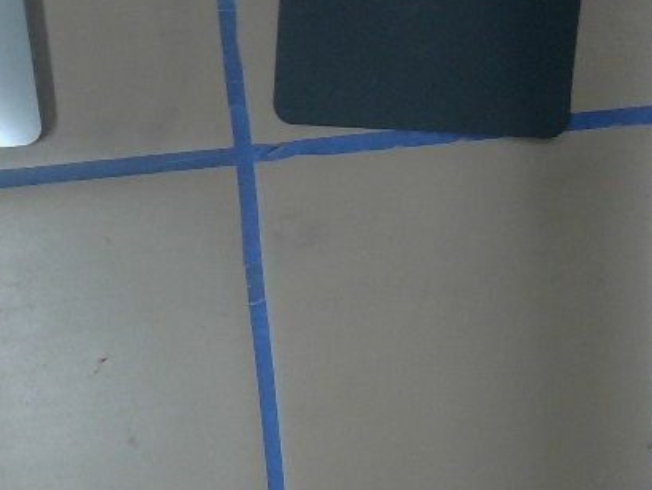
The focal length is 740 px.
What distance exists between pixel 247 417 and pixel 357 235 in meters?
0.13

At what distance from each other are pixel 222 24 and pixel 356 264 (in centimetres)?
15.1

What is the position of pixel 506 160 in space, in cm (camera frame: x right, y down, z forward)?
(10.2, -4.7, 42.7)

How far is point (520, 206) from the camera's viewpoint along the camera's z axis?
0.43 meters

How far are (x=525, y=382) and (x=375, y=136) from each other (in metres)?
0.17

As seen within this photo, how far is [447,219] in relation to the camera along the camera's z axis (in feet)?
1.41

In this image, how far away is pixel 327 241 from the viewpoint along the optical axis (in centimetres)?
42.6

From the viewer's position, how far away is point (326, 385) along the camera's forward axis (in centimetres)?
43.7

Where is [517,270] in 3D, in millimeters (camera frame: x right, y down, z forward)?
(111, 15, 435)

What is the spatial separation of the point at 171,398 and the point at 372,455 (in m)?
0.13

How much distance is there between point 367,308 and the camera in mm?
432

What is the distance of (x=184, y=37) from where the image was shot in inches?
15.97

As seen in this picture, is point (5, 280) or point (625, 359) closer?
point (5, 280)

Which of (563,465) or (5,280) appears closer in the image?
(5,280)

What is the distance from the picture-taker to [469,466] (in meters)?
0.45

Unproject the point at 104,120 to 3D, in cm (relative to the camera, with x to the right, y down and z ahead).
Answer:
(-12.2, -6.8, 40.8)

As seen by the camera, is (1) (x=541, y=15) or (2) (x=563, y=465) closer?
(1) (x=541, y=15)

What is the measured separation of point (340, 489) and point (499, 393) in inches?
4.43

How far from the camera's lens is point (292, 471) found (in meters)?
0.44

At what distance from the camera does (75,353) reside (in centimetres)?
42.4

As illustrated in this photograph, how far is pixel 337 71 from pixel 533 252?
0.15m
